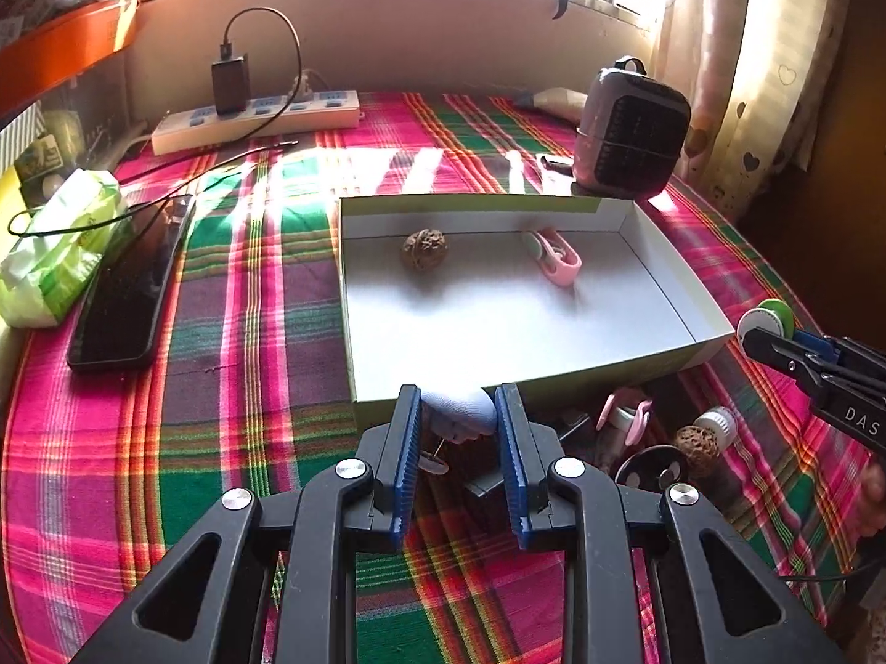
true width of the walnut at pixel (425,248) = 29 millimetres
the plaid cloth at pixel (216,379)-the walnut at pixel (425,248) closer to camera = the plaid cloth
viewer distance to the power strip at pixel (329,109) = 370 millimetres
